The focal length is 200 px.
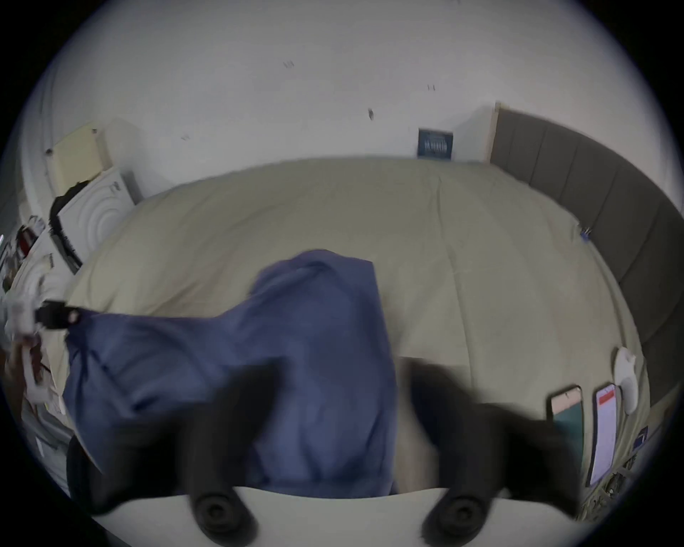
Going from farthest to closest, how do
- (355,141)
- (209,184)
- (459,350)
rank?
(355,141)
(209,184)
(459,350)

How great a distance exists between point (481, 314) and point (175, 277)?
0.473 metres

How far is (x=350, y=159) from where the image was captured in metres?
0.713

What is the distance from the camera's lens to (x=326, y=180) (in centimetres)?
52.4

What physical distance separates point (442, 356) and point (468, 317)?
62 mm

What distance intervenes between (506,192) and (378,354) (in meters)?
0.592

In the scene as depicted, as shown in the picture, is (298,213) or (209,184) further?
(209,184)

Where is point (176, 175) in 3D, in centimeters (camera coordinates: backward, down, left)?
(-86.1, -60.0, 100.7)

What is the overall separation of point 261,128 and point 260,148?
0.103 m

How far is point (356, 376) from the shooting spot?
185mm

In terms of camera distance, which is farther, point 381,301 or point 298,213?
point 298,213

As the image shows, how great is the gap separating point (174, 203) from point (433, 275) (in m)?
0.921

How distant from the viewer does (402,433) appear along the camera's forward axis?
0.151 m

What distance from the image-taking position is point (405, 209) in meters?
0.369

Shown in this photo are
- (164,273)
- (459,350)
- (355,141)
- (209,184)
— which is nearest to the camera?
(459,350)

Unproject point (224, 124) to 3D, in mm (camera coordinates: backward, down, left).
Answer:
(-699, -731, 575)

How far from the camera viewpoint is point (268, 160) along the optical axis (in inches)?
33.34

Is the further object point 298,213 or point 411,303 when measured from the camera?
point 298,213

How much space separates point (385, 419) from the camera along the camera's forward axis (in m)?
0.157

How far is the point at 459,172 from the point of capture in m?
0.550

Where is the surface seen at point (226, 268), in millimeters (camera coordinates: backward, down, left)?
(-287, -8, 183)

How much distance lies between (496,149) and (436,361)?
3.143 ft

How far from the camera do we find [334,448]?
0.142 metres
